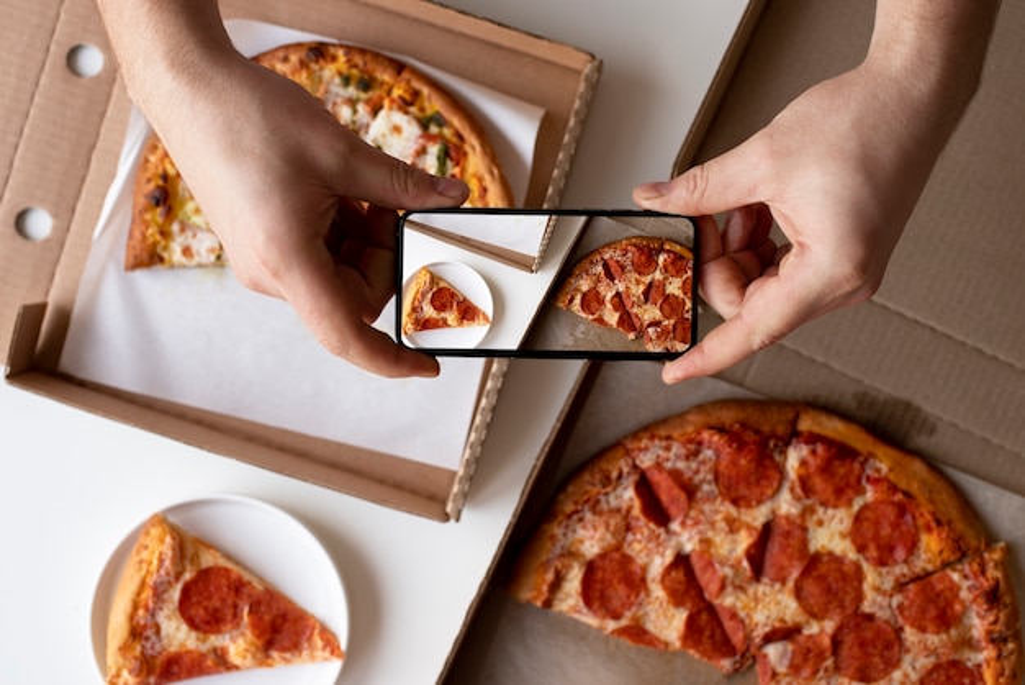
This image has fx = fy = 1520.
<question>Which of the smartphone and point 863,359 is at the front, depth-wise?
A: the smartphone
B: point 863,359</question>
<answer>A: the smartphone</answer>
<question>Which is closer: point 23,12, point 275,108?
A: point 23,12
B: point 275,108</question>
<answer>B: point 275,108</answer>
<question>What's the range from the camera to point 208,413?
A: 166 cm
B: 94 cm
C: 53 cm
D: 294 cm</question>
<answer>B: 94 cm</answer>
<question>Can you estimate how far the smartphone at pixel 546,284 is from point 863,359?
A: 12 cm
B: 18 cm
C: 26 cm
D: 38 cm</question>
<answer>C: 26 cm</answer>
